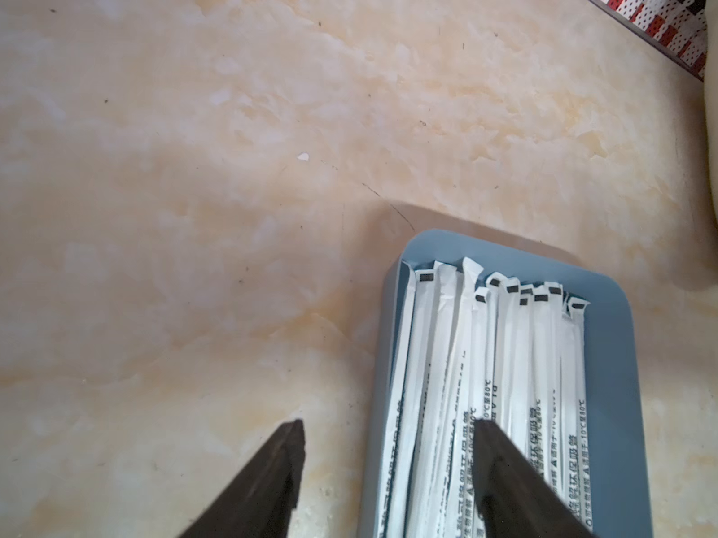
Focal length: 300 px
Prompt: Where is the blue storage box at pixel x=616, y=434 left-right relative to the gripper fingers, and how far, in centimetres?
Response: right: 16.9

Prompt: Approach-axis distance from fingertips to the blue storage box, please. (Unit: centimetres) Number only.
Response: 8.1

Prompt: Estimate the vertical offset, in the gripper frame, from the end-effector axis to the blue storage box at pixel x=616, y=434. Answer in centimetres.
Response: down: 11.3

